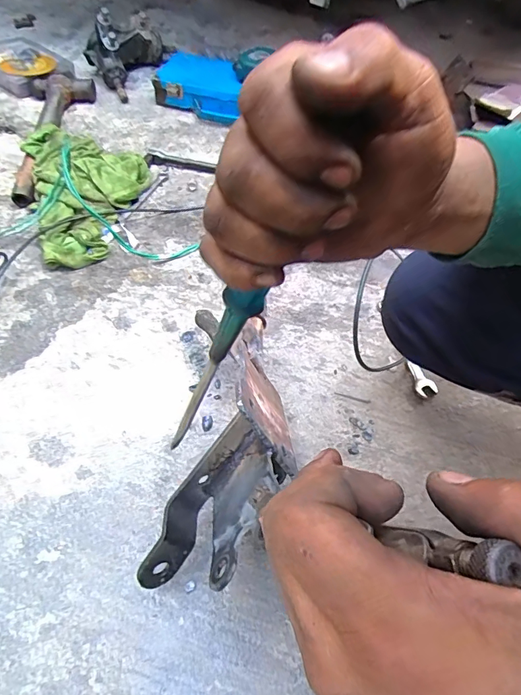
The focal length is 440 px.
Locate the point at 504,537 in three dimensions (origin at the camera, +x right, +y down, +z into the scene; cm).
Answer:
(7.3, 5.7, 13.4)

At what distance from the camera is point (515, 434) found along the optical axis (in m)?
0.538

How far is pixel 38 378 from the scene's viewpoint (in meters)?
0.561

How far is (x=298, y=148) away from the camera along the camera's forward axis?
148 millimetres

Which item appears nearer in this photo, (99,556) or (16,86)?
(99,556)

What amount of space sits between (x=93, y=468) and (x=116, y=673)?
0.191m

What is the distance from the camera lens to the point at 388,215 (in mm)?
201

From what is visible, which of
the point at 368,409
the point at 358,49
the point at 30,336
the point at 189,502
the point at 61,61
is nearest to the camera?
the point at 358,49

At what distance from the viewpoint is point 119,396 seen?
0.544 metres

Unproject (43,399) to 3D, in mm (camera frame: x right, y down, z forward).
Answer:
(-265, 63, 544)

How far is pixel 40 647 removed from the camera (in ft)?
1.290

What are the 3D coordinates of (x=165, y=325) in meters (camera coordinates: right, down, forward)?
(-0.131, -0.031, 0.615)

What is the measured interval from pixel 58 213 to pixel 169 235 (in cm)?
17.7

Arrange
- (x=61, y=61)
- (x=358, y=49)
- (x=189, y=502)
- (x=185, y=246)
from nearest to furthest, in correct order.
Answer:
(x=358, y=49)
(x=189, y=502)
(x=185, y=246)
(x=61, y=61)

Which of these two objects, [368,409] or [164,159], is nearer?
[368,409]

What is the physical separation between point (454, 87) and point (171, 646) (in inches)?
43.73

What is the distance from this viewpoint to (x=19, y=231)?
0.715 metres

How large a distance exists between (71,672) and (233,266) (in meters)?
0.400

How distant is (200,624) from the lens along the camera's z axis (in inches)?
15.96

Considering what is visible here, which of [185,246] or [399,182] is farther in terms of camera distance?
[185,246]

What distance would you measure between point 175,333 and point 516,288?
1.346ft

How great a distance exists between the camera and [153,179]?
2.659 ft

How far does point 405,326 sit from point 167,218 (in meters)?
0.499
